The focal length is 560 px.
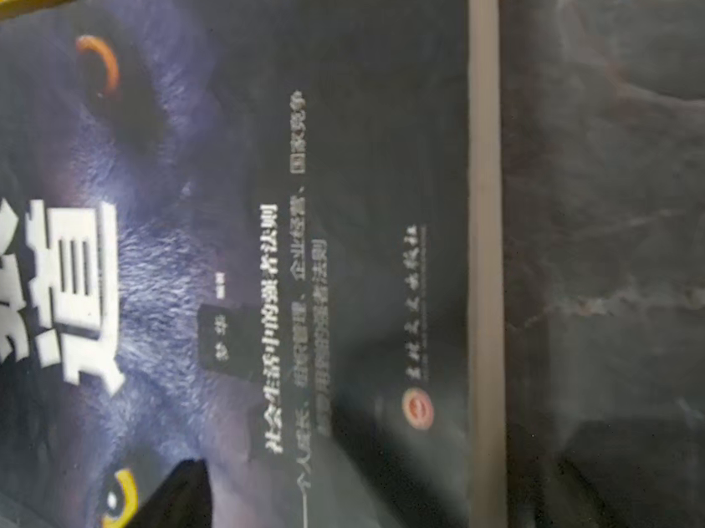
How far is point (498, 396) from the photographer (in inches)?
4.04

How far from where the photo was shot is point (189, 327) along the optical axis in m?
0.135

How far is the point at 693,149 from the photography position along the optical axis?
83 millimetres

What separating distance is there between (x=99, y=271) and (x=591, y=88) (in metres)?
0.128

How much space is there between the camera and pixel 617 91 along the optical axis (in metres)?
0.088

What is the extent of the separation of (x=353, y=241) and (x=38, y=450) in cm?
13.4

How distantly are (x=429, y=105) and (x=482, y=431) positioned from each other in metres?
0.051

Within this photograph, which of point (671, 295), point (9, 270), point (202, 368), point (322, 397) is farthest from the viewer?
point (9, 270)

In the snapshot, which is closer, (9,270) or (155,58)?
(155,58)

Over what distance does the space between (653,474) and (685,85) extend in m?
0.057

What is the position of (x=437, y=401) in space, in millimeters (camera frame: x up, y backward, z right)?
(-20, -97, 14)

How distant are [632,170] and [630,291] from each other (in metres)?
0.018

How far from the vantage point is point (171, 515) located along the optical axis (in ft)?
0.303

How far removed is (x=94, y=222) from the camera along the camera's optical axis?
0.499ft

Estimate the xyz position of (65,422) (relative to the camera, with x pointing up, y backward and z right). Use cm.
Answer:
(-4.1, -17.2, -8.2)

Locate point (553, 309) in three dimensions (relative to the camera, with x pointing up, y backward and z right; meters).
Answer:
(-0.007, -0.099, 0.035)

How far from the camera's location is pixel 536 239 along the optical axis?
0.099 meters

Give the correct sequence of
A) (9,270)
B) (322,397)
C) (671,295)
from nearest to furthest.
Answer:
(671,295)
(322,397)
(9,270)

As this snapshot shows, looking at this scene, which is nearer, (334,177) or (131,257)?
(334,177)

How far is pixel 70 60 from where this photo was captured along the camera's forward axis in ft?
0.480

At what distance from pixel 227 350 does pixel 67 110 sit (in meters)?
0.079

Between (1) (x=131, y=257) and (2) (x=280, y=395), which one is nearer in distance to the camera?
(2) (x=280, y=395)

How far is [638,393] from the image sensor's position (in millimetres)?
92
